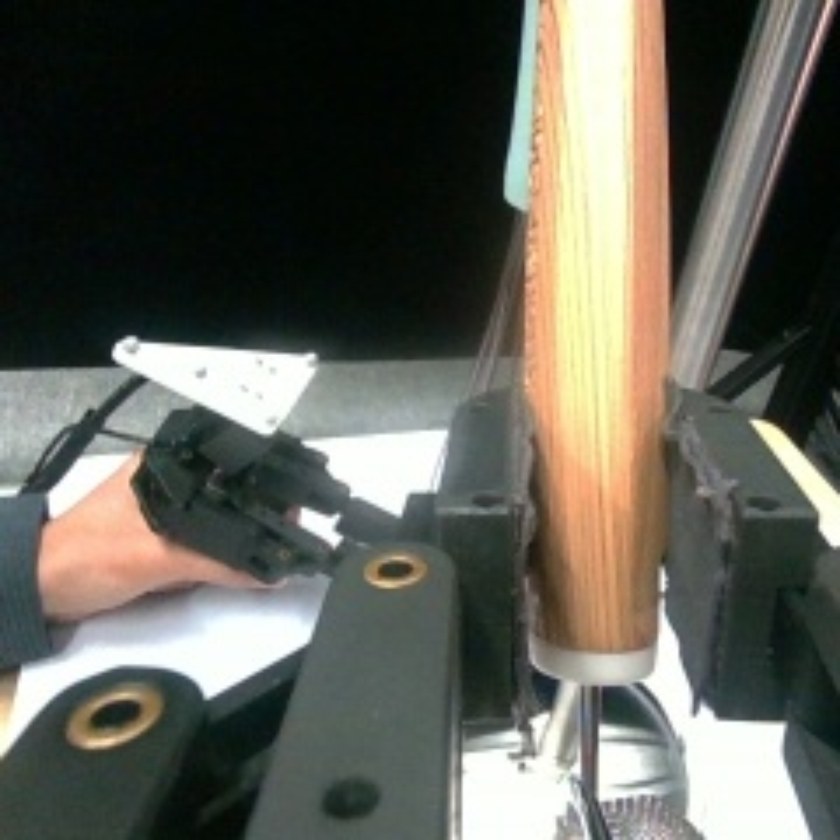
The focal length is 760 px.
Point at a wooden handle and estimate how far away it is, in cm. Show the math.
Location: (596, 204)
Opposite edges: (526, 343), (666, 343)
Size in the image = 666 - 526 = 140 px
Actual size ~ 1.9 cm
Depth = focal length * actual size / size in the image = 760 * 1.9 / 140 = 10.3 cm
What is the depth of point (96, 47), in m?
1.019
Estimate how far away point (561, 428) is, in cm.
10.2
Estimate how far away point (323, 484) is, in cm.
40.5
